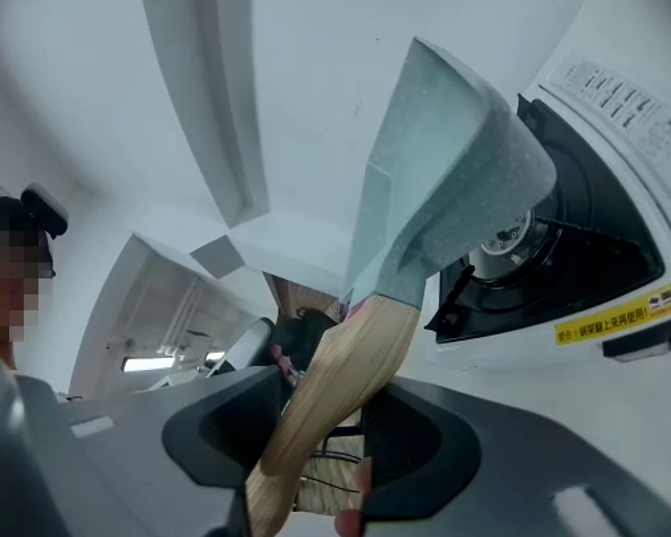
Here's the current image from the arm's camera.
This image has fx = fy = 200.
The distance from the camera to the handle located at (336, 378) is seven centimetres.
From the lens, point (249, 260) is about one hundred eleven centimetres away.
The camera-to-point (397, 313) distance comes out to eight centimetres.
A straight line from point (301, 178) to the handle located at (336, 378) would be seventy-five centimetres long.
